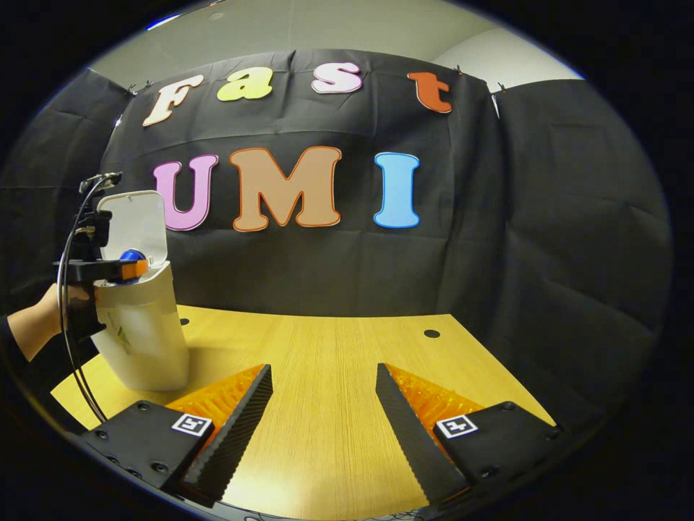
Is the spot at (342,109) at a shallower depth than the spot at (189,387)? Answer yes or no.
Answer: No.
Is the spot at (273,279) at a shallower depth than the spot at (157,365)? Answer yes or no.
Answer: No.
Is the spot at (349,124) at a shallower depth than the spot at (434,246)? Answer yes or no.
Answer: Yes.
